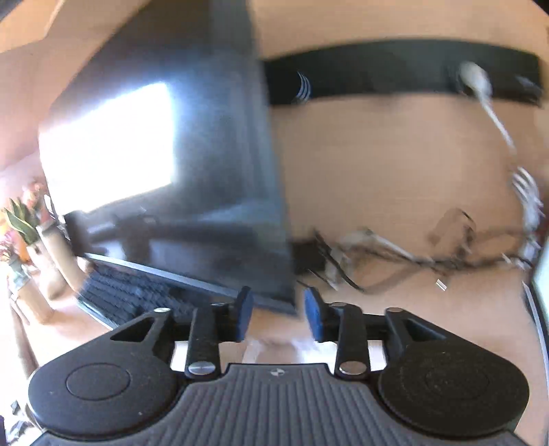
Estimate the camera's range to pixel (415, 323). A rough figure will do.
About 72 mm
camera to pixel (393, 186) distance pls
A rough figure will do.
About 363 mm
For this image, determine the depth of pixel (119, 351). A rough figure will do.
About 58 mm
